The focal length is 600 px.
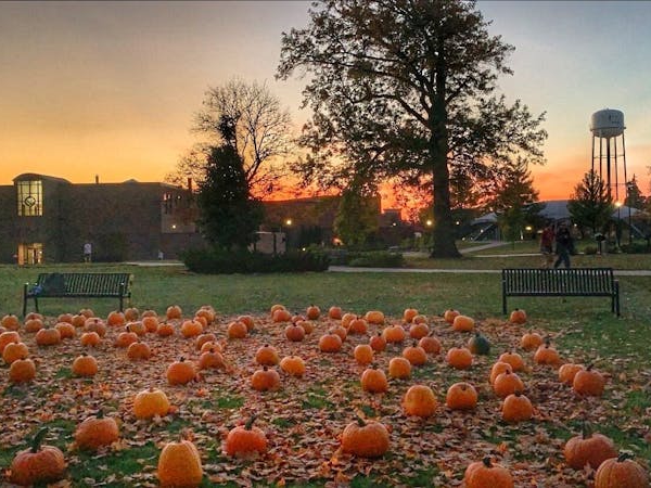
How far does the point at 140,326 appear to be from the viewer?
32.2 feet

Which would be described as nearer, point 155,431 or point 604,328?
point 155,431

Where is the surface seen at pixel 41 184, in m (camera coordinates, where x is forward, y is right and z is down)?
(28.61, -13.04, -2.73)

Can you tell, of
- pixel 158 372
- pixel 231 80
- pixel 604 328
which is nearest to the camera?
pixel 158 372

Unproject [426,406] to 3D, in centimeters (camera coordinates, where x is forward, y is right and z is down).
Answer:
(548, 93, 148)

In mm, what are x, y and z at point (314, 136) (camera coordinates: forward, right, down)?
(30998, -567, -5525)

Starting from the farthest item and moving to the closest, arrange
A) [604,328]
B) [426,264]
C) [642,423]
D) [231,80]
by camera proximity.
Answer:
[231,80] > [426,264] > [604,328] > [642,423]

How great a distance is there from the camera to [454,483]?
414cm

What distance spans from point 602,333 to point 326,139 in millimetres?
22605

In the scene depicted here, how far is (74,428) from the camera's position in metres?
5.39

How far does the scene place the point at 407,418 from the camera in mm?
5576

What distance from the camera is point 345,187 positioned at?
3104cm

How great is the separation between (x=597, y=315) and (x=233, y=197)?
21.4m

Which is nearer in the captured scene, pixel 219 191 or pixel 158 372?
pixel 158 372

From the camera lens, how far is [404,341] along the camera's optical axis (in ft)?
30.5

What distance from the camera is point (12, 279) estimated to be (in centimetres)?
2035

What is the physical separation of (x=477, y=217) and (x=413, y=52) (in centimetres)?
3448

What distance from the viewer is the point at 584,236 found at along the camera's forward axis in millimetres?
49797

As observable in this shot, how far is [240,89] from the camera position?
3519 cm

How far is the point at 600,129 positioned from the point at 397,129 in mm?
18671

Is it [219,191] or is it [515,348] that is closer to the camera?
[515,348]

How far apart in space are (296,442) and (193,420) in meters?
1.15

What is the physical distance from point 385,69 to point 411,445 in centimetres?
2942
